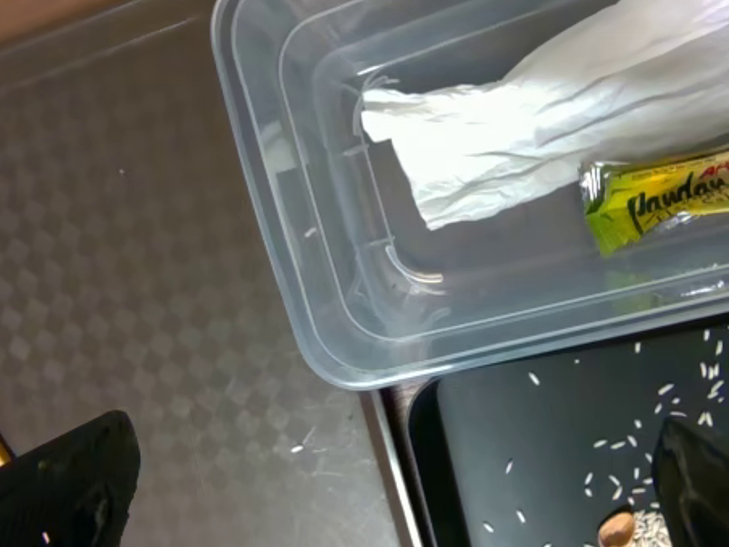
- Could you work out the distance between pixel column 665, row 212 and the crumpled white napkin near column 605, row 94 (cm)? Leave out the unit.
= 5.4
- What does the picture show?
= A clear plastic container holding a crumpled white tissue or cloth and a yellow-green wrapped packet sits above a black tray scattered with white grains, beside a brown checkered surface, with dark gripper fingers at the lower edges.
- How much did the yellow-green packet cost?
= I can't tell the packet's price from the photo.
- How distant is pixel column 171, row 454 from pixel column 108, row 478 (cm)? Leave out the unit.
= 22.8
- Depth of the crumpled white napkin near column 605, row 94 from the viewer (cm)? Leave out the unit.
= 21.1
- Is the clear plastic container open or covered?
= The clear plastic container is open.
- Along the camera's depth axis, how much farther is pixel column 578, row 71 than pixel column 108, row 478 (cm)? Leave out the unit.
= 12.2
